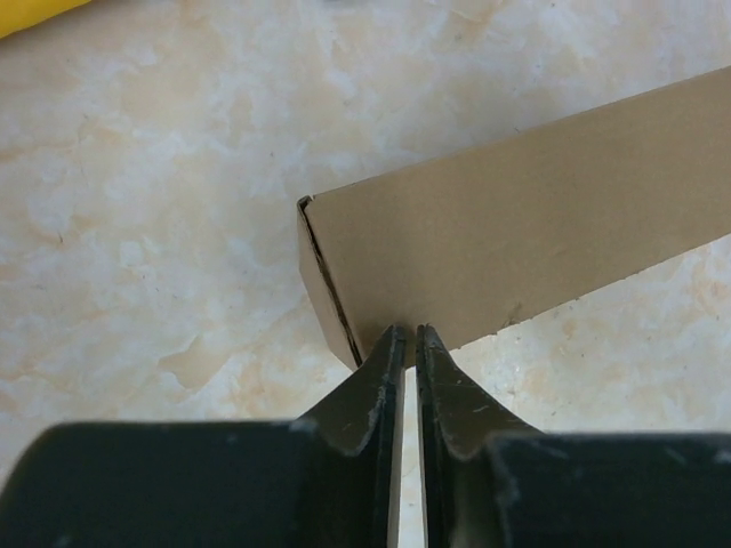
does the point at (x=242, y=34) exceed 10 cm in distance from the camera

yes

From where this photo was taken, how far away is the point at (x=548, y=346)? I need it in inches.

13.8

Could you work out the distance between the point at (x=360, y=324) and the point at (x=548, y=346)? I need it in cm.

24.1

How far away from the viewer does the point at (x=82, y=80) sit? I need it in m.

0.325

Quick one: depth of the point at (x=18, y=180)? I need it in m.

0.316

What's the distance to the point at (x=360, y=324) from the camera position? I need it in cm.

15.5

